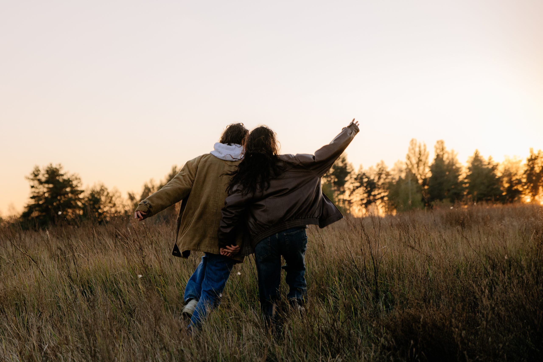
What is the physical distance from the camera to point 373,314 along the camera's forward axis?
9.11 ft

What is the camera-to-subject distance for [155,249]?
15.4 feet

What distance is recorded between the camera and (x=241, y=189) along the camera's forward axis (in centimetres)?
270

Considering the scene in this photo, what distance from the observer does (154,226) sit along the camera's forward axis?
20.9ft

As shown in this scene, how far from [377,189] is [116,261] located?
54.2 m

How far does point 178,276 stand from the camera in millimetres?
3975

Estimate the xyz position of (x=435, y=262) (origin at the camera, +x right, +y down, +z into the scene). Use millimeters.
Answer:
(1750, 872, 3523)

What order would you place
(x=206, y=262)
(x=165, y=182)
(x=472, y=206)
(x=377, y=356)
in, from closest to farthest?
(x=377, y=356) < (x=206, y=262) < (x=472, y=206) < (x=165, y=182)

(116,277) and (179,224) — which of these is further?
(116,277)

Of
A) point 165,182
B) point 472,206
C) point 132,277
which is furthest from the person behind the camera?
point 165,182

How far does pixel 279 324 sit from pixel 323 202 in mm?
1086

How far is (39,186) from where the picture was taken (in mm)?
30422

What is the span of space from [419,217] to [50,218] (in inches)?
1176

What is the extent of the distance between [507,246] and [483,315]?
230 cm

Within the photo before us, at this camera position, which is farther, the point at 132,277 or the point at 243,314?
the point at 132,277

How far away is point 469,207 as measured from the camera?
35.4ft

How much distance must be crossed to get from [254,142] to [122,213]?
15.7 ft

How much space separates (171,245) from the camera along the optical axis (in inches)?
202

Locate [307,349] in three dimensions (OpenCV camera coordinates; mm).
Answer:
(245, 1137, 2229)

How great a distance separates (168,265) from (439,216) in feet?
25.6

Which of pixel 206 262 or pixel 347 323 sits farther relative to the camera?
pixel 206 262

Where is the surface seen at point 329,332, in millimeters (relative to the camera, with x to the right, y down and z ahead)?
(409, 1065, 2322)

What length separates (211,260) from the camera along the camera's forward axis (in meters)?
2.98
